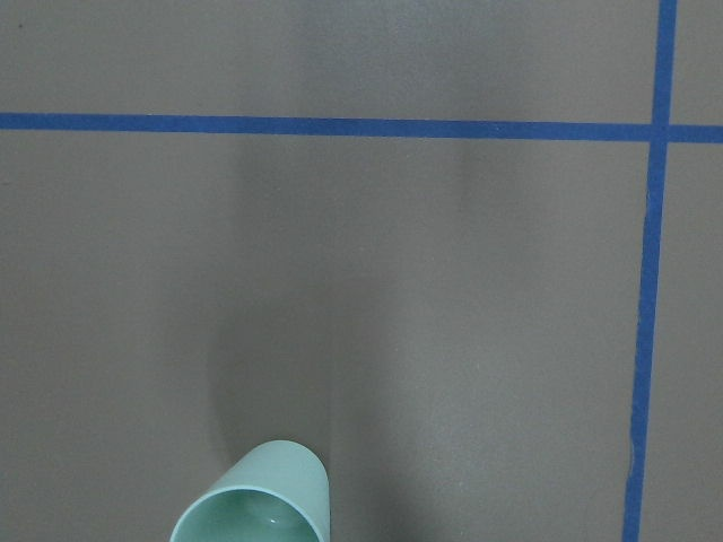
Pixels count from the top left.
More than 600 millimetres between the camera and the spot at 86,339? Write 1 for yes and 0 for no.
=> 0
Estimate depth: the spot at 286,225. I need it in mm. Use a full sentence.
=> The camera sees the spot at 286,225 at a depth of 314 millimetres.
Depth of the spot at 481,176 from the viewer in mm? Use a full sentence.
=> Relative to the camera, the spot at 481,176 sits at a depth of 306 millimetres.
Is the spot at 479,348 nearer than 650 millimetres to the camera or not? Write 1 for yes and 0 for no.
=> 1
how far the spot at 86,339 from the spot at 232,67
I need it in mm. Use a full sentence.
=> As the crow flies, the spot at 86,339 to the spot at 232,67 is 190 millimetres.
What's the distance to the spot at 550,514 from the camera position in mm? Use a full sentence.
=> From the lens, the spot at 550,514 is about 316 millimetres away.
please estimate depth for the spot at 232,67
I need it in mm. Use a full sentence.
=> The scene depth at the spot at 232,67 is 310 millimetres.
